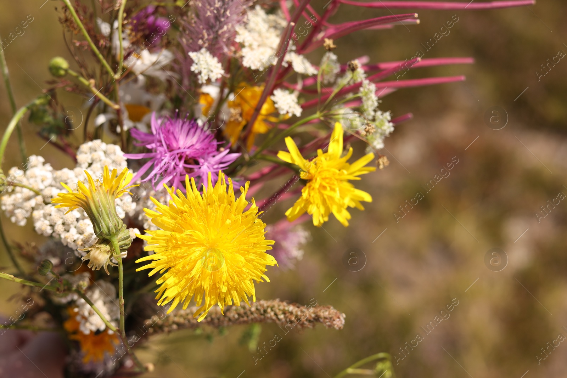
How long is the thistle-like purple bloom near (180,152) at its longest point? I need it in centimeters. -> It comes to about 4 cm.
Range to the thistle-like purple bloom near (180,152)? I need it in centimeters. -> The thistle-like purple bloom near (180,152) sits about 17 cm away.
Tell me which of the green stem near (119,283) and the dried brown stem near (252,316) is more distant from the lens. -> the dried brown stem
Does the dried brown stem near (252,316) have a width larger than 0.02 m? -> No.
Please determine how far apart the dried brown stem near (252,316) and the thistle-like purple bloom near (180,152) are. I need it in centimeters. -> About 6 cm, straight-line.
